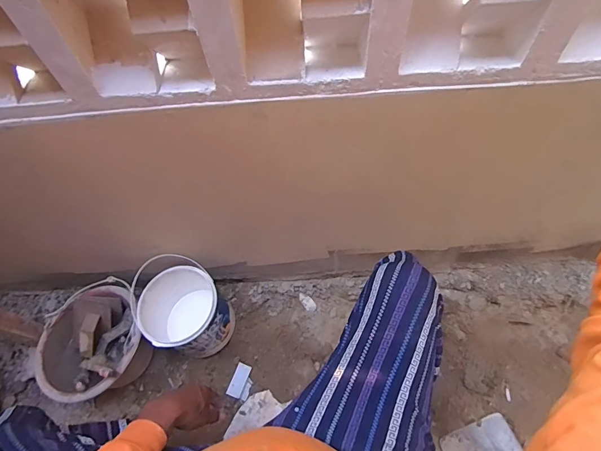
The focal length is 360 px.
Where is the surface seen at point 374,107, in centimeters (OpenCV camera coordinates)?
(18.0, -28.5, 87.3)

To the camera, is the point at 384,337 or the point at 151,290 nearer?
the point at 384,337

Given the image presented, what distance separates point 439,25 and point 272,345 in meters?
0.838

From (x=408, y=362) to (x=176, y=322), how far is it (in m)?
0.671

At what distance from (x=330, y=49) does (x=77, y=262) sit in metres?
1.006

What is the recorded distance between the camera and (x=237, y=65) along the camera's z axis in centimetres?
46.7

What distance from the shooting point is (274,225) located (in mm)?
956

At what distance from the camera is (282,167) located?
90.9 centimetres

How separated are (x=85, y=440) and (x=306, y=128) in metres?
0.742

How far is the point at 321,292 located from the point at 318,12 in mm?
748

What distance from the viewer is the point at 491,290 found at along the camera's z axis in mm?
976

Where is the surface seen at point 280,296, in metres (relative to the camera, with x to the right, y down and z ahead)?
(-0.057, 0.204, 1.027)

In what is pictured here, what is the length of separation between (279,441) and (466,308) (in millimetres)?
716

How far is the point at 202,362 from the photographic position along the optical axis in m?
0.949

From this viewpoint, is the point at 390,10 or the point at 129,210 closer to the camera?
the point at 390,10

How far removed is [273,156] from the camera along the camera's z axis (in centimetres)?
89.0

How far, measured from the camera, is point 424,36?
46.8cm

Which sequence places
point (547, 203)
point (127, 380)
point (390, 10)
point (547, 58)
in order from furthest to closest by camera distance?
point (127, 380)
point (547, 203)
point (547, 58)
point (390, 10)

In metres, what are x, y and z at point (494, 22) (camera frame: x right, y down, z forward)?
(0.264, -0.276, 0.489)

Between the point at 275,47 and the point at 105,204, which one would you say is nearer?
the point at 275,47

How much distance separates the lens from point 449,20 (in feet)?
1.499

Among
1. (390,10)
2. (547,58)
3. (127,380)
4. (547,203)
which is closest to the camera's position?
(390,10)

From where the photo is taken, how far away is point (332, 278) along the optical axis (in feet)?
3.341
